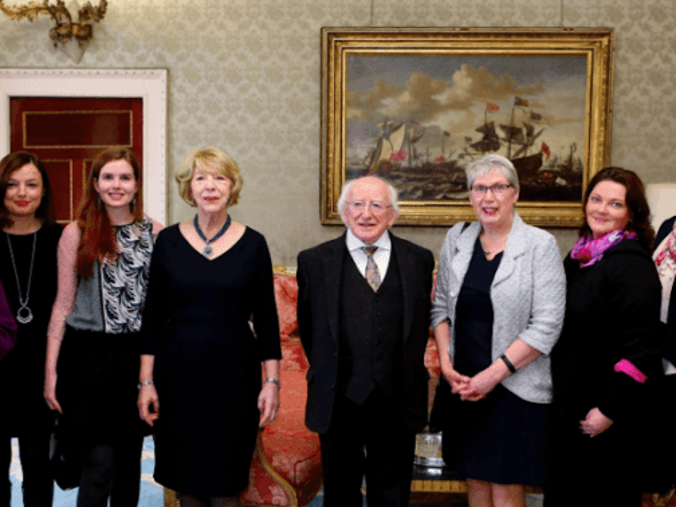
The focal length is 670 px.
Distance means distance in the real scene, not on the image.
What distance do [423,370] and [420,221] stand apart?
3274 millimetres

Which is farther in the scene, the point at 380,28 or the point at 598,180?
the point at 380,28

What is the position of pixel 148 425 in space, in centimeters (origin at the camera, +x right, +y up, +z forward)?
(-68, -62, 239)

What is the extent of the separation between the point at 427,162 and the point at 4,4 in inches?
140

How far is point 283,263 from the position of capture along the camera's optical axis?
5548 millimetres

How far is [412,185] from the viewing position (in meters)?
5.46

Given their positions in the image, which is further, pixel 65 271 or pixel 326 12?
pixel 326 12

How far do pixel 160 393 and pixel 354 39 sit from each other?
382 centimetres

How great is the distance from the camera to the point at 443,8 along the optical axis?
17.7 ft

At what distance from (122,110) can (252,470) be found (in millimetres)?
3747

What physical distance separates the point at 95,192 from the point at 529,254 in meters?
1.52

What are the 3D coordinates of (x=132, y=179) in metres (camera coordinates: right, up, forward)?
(-0.74, 0.27, 2.40)

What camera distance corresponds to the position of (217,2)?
5.41 meters

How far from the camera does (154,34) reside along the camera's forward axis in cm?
542

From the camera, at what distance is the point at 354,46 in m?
5.38

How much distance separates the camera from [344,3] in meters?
5.42

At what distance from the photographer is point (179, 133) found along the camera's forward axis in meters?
5.48

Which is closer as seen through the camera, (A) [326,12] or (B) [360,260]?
(B) [360,260]

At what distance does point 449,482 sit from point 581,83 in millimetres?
3799

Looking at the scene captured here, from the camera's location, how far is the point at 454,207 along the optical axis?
17.8ft

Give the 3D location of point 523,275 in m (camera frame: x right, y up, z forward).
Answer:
(0.60, -0.07, 2.20)
